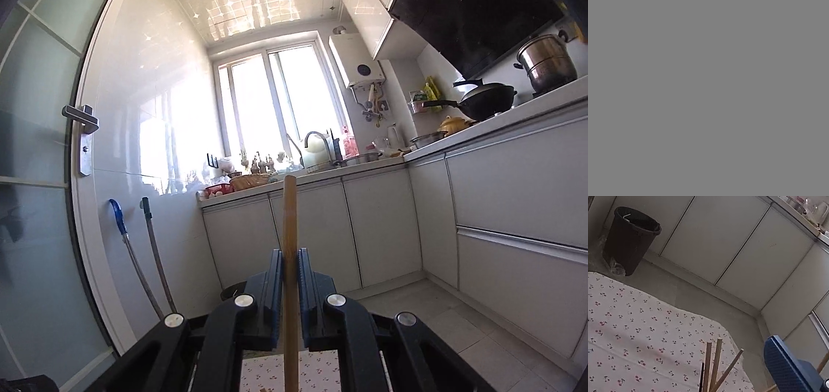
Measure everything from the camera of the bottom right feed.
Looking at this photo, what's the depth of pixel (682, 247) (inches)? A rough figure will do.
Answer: 51 in from the camera.
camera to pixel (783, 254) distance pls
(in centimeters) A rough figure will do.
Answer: It's 135 cm away.
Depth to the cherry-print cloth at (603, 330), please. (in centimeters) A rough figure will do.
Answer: Depth: 45 cm.
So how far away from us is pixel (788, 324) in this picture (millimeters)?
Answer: Roughly 1245 mm from the viewpoint.
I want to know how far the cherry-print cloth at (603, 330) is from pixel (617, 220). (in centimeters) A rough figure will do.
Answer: About 68 cm.
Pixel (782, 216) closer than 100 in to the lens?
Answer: yep
